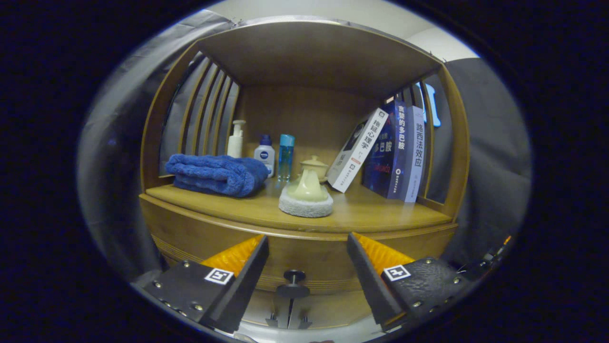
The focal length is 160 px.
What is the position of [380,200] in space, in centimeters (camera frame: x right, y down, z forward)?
(15.1, 5.5, 30.3)

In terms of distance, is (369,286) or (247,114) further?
(247,114)

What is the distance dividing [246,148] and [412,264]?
547mm

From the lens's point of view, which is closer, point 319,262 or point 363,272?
point 363,272

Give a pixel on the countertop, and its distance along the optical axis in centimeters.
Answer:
(380, 209), 23.9 centimeters

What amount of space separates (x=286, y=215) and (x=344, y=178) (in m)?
0.20

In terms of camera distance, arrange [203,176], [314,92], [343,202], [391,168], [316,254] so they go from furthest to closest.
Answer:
1. [314,92]
2. [391,168]
3. [343,202]
4. [203,176]
5. [316,254]

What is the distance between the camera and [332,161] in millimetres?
514

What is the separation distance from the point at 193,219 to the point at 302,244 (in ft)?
0.45

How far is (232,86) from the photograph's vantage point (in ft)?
1.28

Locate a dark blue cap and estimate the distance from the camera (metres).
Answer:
(266,138), 0.433 metres

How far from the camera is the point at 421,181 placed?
284 millimetres

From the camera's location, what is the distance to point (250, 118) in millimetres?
482

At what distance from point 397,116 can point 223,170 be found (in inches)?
14.91

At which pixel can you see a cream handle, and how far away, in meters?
(306,196), 0.192 meters

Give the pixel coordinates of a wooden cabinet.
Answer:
(157, 142)

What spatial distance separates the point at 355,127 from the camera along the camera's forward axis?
48.7 centimetres

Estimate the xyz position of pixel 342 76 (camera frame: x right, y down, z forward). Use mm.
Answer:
(100, -344, 359)

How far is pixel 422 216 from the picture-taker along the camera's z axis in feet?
0.67

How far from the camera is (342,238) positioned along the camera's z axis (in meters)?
0.15

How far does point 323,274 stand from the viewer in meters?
0.15
